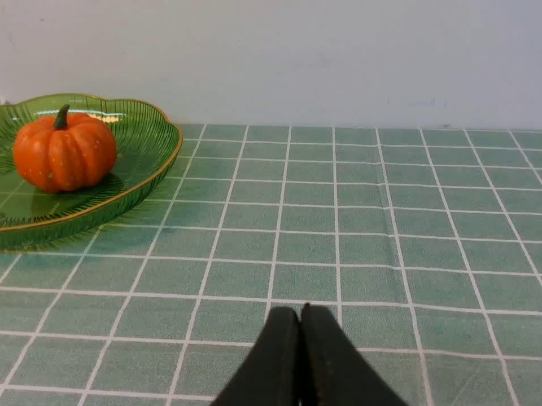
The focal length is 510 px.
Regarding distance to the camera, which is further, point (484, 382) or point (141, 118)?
point (141, 118)

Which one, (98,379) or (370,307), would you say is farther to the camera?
(370,307)

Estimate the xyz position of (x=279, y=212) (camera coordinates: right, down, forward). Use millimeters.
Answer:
(7, 8, 407)

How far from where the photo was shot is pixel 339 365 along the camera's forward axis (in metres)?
0.086

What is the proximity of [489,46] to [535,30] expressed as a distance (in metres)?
0.042

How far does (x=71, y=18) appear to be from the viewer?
20.53 inches

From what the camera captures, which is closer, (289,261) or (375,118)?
(289,261)

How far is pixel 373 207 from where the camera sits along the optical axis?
413 millimetres

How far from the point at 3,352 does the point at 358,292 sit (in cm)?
21.4

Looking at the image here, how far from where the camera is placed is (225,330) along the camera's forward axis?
304mm

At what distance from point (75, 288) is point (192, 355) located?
101mm

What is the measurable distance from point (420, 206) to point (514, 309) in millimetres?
122

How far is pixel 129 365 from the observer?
0.935 feet

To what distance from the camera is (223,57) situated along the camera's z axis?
0.530 meters

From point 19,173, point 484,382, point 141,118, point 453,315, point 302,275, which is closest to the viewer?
point 484,382

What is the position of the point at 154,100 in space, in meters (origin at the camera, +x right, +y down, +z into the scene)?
(-0.127, -0.112, 0.567)

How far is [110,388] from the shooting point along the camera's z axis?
0.273 metres

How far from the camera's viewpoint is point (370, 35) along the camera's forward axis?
50.2cm

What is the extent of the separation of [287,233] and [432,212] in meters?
0.120

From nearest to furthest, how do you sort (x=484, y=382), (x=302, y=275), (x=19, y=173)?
(x=484, y=382) < (x=302, y=275) < (x=19, y=173)

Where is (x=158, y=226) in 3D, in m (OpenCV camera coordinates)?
(-0.086, 0.018, 0.392)

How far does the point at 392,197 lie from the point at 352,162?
2.68 inches

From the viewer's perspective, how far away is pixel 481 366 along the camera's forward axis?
278 mm
